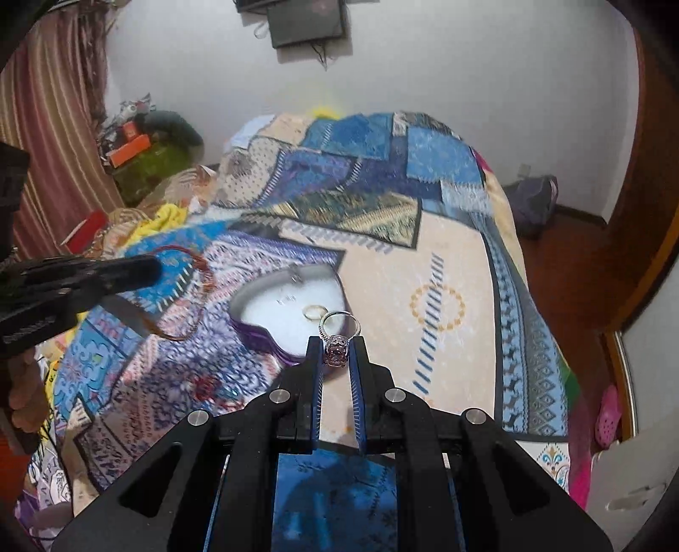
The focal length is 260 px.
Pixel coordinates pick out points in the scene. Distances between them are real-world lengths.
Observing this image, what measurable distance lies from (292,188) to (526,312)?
19.59 inches

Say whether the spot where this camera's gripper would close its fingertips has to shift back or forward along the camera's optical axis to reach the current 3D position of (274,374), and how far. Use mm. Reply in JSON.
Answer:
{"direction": "forward", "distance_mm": 61}

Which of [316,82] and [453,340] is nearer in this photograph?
[453,340]

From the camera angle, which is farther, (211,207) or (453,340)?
(211,207)

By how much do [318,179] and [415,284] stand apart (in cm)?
37.5

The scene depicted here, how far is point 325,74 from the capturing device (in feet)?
3.600

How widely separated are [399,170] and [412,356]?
0.519 m

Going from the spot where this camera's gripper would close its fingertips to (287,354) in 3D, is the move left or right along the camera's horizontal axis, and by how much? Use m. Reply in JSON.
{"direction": "left", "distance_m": 0.030}

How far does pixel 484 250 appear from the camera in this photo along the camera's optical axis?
0.281 meters

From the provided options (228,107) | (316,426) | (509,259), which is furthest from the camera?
(228,107)

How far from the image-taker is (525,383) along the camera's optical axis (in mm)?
162

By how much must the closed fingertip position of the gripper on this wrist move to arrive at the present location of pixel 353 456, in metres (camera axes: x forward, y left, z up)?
(0.009, -0.013, -0.075)

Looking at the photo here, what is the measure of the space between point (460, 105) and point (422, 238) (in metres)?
1.299

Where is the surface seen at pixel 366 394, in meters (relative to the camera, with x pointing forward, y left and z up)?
(0.081, -0.012, -0.038)

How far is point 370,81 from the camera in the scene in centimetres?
108.1

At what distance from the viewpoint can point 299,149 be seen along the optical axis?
63.1 cm

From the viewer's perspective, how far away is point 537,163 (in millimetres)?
1105

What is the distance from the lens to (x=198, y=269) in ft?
0.953

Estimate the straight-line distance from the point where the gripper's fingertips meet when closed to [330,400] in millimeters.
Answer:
68

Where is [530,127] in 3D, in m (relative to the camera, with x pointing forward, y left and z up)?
(0.966, -1.141, 0.875)

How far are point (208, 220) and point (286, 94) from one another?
1.148m

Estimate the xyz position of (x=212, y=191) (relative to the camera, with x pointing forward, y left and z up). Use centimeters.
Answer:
(64.0, 32.3, 24.6)

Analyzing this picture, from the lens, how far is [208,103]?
51.10 inches

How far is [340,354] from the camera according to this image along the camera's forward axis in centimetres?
12.5

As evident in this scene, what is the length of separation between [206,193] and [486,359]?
0.791 m

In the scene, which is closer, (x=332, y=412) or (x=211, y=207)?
(x=332, y=412)

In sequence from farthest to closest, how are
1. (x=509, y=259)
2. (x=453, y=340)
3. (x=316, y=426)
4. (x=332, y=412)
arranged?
(x=509, y=259), (x=453, y=340), (x=332, y=412), (x=316, y=426)
